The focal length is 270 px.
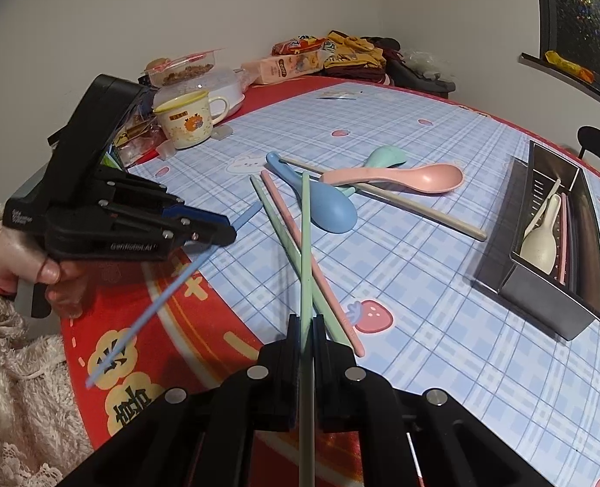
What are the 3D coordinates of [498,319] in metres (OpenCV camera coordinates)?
(0.135, 0.051, 0.138)

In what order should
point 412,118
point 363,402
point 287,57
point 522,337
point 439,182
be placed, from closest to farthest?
point 363,402 → point 522,337 → point 439,182 → point 412,118 → point 287,57

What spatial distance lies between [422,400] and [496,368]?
0.339 feet

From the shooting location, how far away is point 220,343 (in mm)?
158

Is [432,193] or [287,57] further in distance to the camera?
[287,57]

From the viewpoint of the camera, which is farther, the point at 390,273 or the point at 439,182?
the point at 439,182

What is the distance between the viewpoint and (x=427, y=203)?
0.752 ft

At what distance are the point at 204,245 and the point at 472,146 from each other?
0.377 meters

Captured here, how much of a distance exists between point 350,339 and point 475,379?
0.271ft

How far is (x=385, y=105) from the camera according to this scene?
1.489 feet

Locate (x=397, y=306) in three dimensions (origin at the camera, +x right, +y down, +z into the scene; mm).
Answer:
(63, 41, 160)

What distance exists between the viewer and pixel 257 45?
72.6cm

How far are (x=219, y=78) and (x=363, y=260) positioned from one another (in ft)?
1.560

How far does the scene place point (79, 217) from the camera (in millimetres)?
111

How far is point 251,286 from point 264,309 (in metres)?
0.024

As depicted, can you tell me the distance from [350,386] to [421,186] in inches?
8.55

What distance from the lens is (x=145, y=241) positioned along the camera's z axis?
0.438ft

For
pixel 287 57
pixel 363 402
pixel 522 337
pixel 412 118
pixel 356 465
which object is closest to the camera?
pixel 363 402

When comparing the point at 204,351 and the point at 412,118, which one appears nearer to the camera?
the point at 204,351

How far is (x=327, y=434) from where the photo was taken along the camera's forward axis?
11.2 centimetres

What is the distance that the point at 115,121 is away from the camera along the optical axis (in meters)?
0.100

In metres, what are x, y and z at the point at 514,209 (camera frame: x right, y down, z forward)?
(0.225, -0.038, 0.210)

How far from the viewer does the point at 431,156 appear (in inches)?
11.60
